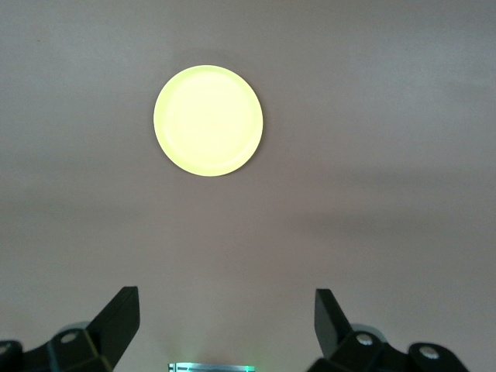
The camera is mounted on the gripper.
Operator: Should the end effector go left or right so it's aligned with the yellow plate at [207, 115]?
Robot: left
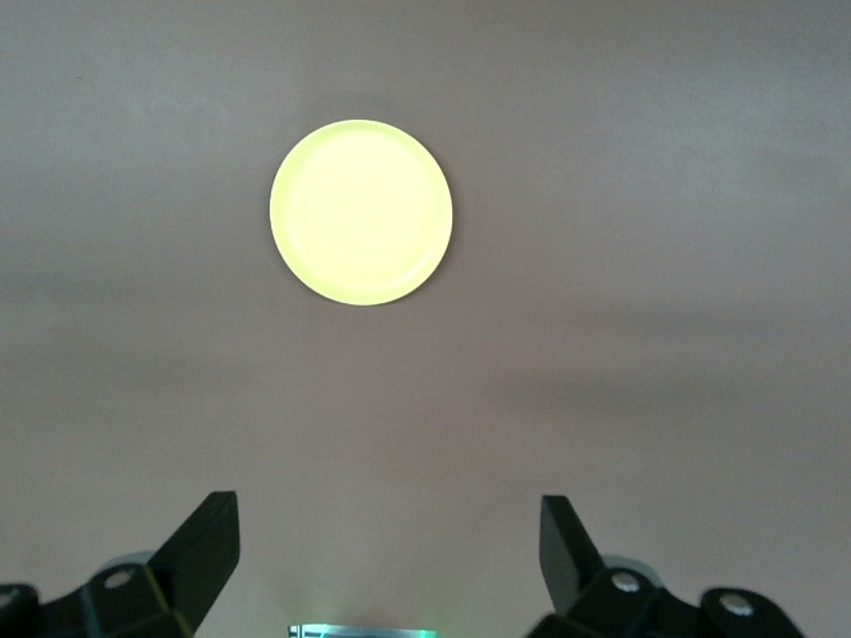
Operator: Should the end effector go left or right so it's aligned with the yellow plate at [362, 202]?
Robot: left
